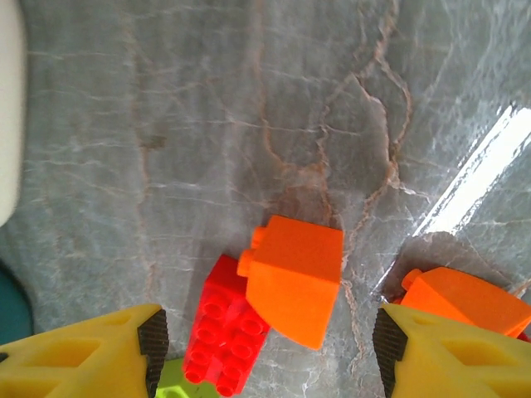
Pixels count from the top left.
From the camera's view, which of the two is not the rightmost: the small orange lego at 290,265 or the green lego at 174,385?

the green lego

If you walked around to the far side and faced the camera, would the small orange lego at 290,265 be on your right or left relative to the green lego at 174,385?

left

